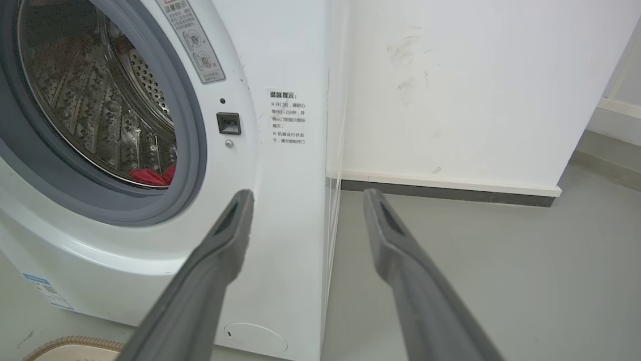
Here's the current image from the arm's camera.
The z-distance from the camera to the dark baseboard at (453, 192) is 942 mm.
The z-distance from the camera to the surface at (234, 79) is 250 mm.
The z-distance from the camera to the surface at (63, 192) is 377 mm.
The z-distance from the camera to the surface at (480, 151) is 861 mm.
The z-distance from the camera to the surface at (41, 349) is 378 mm.
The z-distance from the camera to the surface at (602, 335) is 571 mm.
